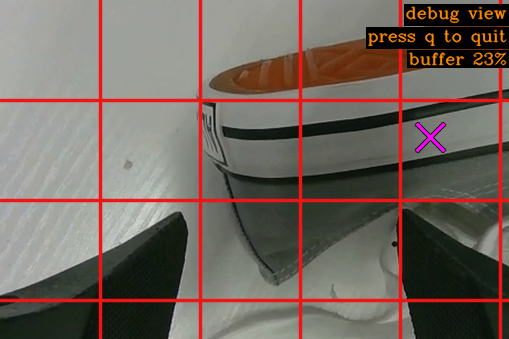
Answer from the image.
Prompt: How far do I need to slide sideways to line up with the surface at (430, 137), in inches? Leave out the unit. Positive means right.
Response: +1.4

